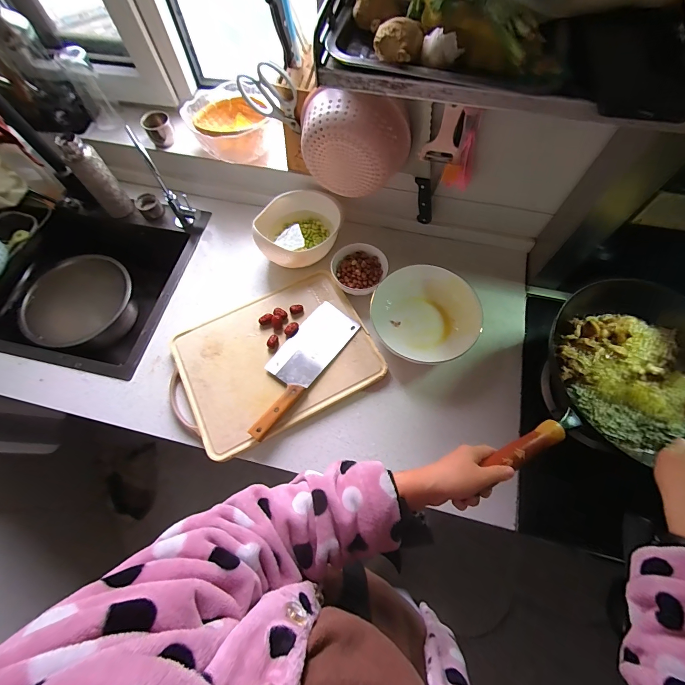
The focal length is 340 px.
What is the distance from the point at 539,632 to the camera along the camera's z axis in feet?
1.841

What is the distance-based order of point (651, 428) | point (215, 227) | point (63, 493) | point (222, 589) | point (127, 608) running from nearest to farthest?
point (127, 608)
point (222, 589)
point (651, 428)
point (215, 227)
point (63, 493)

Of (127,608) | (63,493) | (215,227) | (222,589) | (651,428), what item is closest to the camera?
(127,608)

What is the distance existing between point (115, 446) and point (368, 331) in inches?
46.42

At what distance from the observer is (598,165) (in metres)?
0.575

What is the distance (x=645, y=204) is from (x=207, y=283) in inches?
33.16

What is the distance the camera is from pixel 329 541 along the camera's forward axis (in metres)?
0.344

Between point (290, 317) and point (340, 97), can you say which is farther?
point (290, 317)

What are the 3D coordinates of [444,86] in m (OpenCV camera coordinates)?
(0.110, -0.277, 0.366)

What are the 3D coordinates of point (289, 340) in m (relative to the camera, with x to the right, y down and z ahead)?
(-0.108, -0.004, 0.686)

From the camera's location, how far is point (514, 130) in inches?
23.96

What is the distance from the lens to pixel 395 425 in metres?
0.637

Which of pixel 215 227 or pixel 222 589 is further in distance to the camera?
pixel 215 227

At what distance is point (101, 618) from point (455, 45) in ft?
1.820

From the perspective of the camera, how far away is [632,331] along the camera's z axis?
0.594 metres

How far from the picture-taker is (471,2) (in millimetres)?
339

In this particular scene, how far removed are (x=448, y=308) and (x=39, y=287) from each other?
1042mm

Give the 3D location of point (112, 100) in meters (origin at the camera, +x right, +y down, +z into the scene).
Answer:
(-0.572, -0.602, 0.841)

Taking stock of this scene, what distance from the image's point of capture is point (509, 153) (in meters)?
0.645

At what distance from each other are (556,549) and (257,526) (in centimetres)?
56.4

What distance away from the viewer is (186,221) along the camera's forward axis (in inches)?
33.42

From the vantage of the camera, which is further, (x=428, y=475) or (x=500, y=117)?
(x=500, y=117)

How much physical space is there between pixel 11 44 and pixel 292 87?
2.342 ft
